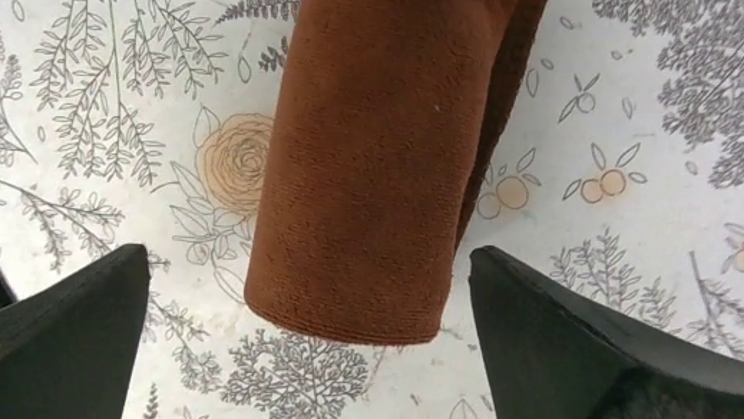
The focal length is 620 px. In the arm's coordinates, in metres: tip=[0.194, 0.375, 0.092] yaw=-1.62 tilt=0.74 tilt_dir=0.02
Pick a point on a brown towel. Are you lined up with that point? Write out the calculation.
Brown towel: at (409, 50)
Where the gripper would land if lowered vertically: (314, 232)
Error right in the image ≈ 0.026 m
Error up in the image ≈ 0.050 m
Image right, in the arm's axes = (cos(yaw), sin(yaw)) = (cos(-1.62), sin(-1.62)) = (-0.049, -0.999)
Image up, in the arm's axes = (-sin(yaw), cos(yaw)) = (0.999, -0.049)
Move = error right × image right + error up × image up = 0.026 × (-0.049, -0.999) + 0.050 × (0.999, -0.049) = (0.049, -0.028) m
Goal = tip + move = (0.194, 0.375) + (0.049, -0.028) = (0.243, 0.347) m
Length of the move = √(0.049² + (-0.028)²) = 0.056 m
Lined up (within 0.02 m)? 0.056 ≥ 0.02, so no
